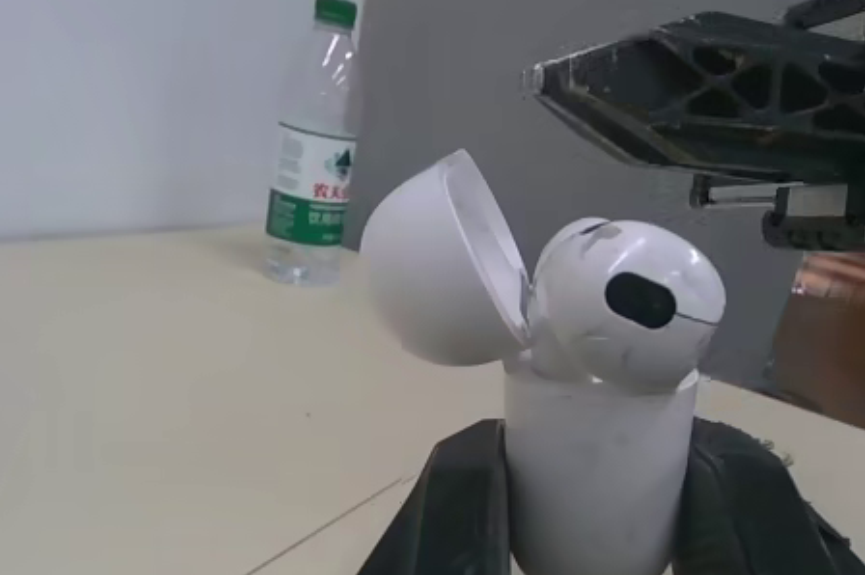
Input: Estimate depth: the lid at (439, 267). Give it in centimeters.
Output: 7.4
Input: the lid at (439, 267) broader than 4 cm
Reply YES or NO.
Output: NO
